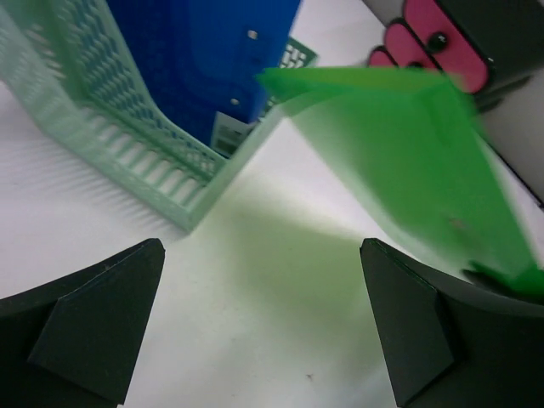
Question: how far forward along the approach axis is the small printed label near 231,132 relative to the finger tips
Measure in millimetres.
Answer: 270 millimetres

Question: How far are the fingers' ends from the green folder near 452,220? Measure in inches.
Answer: 5.9 inches

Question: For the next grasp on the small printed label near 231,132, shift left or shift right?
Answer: left

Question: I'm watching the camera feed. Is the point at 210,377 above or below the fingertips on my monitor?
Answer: below

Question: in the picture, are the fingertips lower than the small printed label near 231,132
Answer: yes

